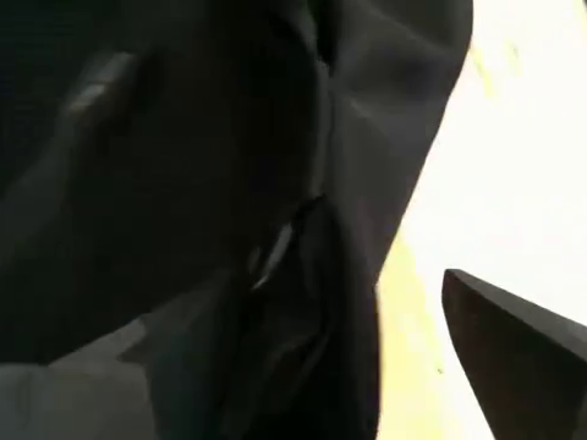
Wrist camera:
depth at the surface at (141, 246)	6 inches.
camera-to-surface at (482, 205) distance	10 inches.
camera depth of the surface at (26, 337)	6 inches.
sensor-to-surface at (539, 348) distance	3 inches.
